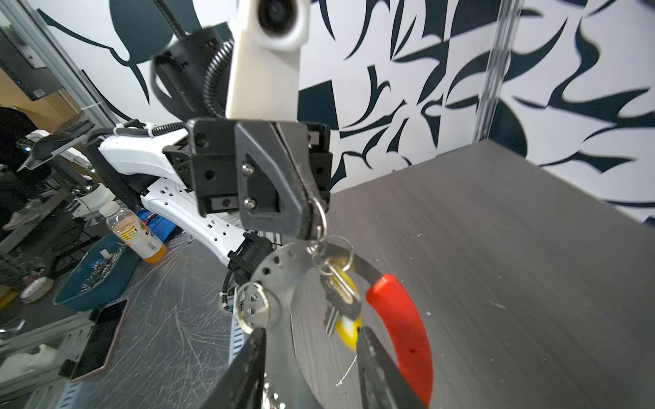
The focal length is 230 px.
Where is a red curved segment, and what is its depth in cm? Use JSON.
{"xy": [410, 338], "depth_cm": 10.7}
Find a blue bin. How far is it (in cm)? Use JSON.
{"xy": [107, 290], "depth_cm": 60.2}
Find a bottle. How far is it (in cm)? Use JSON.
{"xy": [126, 225], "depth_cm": 62.3}
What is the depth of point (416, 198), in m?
0.630
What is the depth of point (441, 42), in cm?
60.7
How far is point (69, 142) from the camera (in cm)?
55.9
